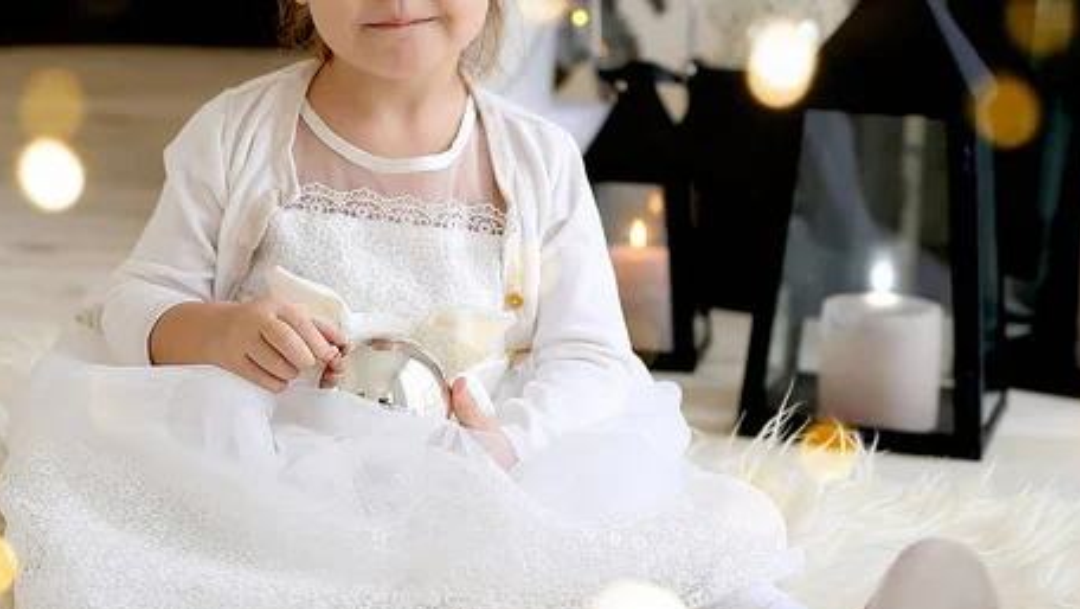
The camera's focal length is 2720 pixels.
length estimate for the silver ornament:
8 centimeters.
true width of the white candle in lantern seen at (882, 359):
10 centimeters.
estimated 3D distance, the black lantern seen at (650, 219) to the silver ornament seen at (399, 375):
71 centimeters.
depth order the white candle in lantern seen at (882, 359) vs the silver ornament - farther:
The white candle in lantern.
